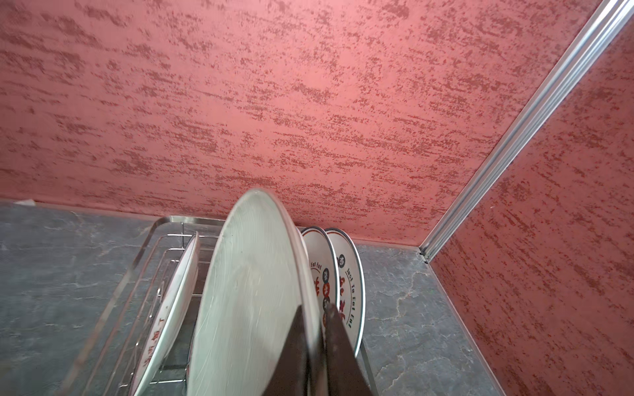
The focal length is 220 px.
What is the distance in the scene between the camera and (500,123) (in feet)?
1.590

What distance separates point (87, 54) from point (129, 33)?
7.6cm

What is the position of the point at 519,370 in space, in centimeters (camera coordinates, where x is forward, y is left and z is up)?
(44.0, -40.9, -33.0)

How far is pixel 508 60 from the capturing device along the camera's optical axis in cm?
40.7

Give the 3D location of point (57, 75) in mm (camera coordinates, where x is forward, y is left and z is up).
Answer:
(342, 393, 168)

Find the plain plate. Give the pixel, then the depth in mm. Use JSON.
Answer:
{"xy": [246, 301], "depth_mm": 164}

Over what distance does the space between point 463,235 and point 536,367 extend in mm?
270

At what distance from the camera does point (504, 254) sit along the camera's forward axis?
494 millimetres

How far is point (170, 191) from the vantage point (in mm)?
483

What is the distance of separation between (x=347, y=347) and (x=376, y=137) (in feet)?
1.436

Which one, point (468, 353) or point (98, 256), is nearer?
point (98, 256)

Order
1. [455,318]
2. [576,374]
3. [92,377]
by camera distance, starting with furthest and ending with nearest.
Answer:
[455,318] → [576,374] → [92,377]

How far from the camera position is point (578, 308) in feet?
1.234

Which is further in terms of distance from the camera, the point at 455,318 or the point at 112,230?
the point at 455,318

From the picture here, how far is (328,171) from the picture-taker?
0.494m

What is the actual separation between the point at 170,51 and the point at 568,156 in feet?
2.325

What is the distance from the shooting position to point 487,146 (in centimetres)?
51.5

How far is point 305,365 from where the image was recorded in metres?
0.065
